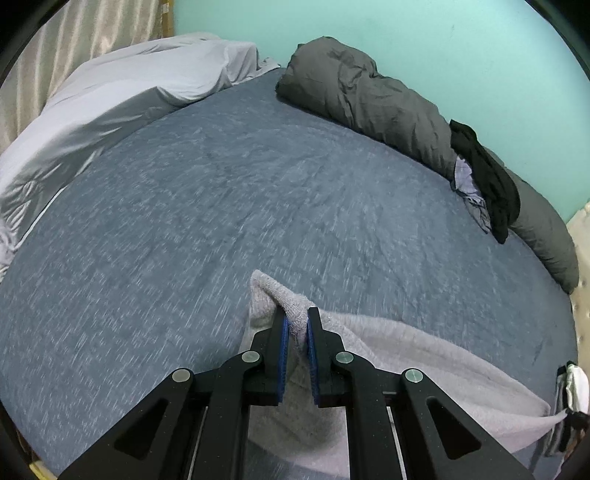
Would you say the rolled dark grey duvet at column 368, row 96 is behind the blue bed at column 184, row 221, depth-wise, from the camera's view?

Yes

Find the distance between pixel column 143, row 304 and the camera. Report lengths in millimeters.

221 millimeters or so.

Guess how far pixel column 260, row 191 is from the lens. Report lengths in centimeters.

It's 37.2 centimeters away.

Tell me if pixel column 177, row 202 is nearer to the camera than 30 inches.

Yes

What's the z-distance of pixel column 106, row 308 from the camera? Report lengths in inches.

It's 7.8 inches away.

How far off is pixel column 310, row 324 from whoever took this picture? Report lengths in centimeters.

Pixel column 310, row 324 sits about 10.4 centimeters away.

